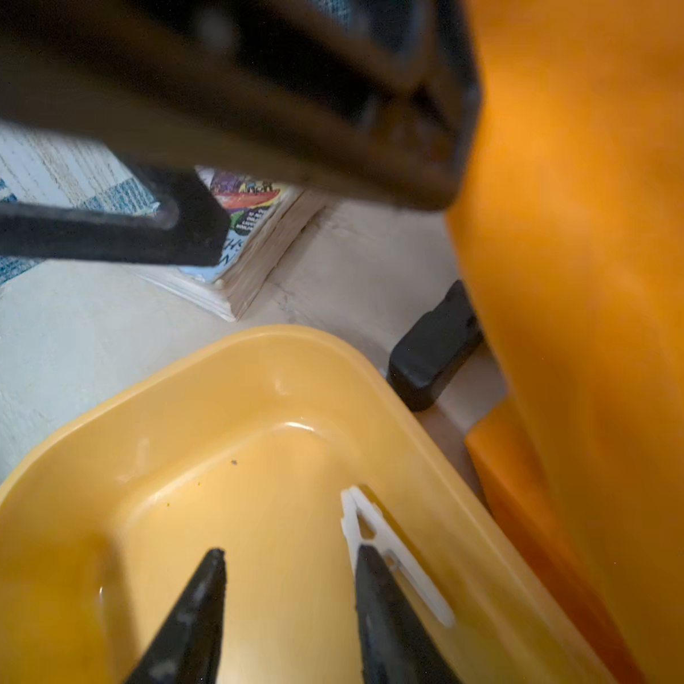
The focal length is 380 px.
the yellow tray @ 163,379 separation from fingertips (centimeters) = 10.1
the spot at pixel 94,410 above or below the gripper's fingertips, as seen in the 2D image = above
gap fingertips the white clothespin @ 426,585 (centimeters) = 9.0
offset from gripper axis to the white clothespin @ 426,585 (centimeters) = right 5.4, down 6.4
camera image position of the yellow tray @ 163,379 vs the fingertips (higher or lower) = higher
